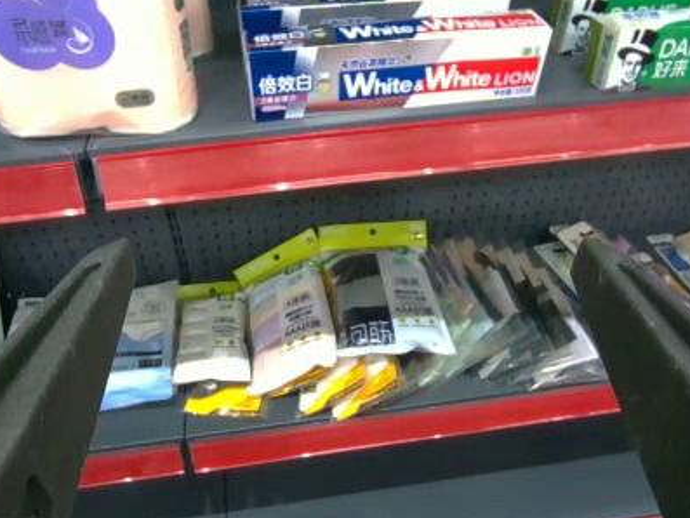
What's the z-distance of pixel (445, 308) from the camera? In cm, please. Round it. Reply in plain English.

Roughly 75 centimeters.

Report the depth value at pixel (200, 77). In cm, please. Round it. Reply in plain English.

That's 49 centimeters.

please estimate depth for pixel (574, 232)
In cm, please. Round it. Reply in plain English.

The depth is 90 centimeters.

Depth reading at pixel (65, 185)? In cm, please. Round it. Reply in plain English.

41 centimeters.

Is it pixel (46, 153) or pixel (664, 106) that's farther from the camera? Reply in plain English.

Pixel (664, 106), it's more distant.

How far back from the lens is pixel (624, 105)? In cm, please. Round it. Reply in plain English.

Roughly 46 centimeters.

